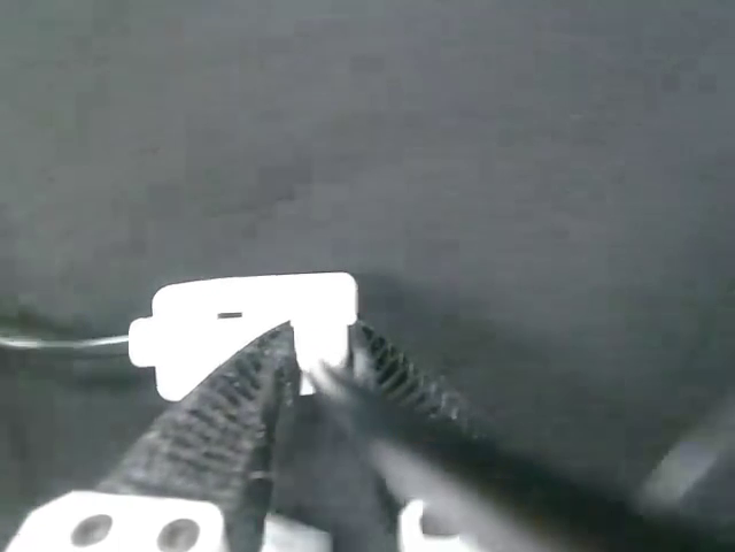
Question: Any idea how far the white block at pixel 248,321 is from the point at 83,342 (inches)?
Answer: around 2.2 inches

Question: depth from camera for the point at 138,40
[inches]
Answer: around 6.0 inches

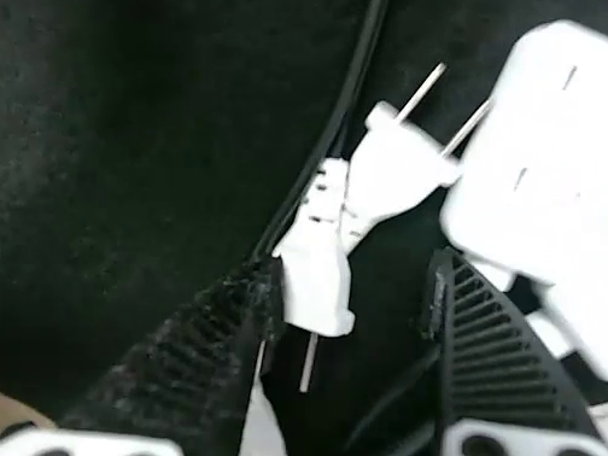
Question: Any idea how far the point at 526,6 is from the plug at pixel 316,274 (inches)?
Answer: around 3.0 inches

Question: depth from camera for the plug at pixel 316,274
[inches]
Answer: around 5.0 inches

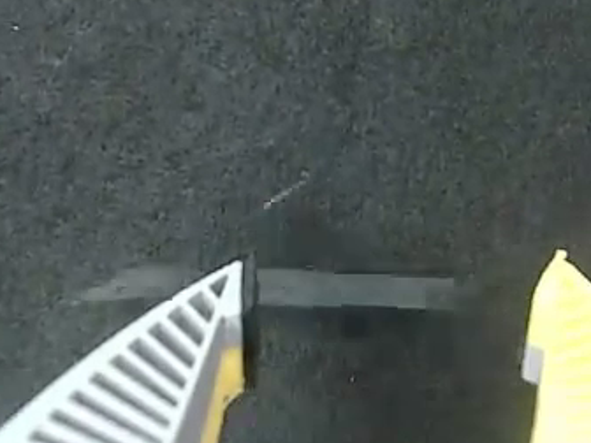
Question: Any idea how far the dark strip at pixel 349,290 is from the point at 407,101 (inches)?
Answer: around 1.9 inches

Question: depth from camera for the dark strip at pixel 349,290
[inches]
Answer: around 7.3 inches

